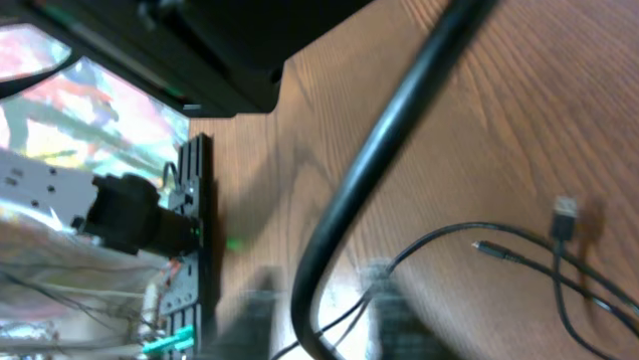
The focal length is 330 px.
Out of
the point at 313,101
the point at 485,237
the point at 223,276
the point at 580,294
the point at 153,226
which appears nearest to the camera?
the point at 580,294

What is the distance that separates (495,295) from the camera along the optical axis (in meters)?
0.276

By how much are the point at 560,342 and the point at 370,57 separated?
396 mm

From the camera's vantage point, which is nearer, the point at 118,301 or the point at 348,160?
the point at 348,160

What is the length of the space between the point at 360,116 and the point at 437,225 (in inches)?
7.28

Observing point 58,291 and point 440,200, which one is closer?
point 440,200

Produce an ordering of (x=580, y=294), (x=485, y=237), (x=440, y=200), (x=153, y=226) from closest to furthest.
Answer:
1. (x=580, y=294)
2. (x=485, y=237)
3. (x=440, y=200)
4. (x=153, y=226)

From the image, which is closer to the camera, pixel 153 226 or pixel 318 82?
pixel 153 226

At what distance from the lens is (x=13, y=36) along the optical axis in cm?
75.3

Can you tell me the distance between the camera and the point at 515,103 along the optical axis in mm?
339

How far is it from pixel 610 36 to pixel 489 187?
0.631 ft

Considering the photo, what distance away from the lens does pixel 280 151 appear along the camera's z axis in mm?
489

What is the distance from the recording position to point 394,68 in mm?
444

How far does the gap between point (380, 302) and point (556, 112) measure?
33.0 cm

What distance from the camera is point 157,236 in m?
0.412

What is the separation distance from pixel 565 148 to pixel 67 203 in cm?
48.7

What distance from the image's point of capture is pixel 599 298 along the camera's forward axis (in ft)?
0.798

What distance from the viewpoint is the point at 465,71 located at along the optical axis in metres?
0.386

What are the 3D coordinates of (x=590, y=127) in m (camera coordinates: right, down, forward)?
(0.246, -0.048, 0.295)

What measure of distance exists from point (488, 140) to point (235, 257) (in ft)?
1.117

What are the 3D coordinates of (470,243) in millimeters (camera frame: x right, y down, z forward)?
(140, 59, 303)

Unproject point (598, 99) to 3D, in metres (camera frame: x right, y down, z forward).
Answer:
(0.259, -0.075, 0.302)

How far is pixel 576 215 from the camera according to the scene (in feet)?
0.891
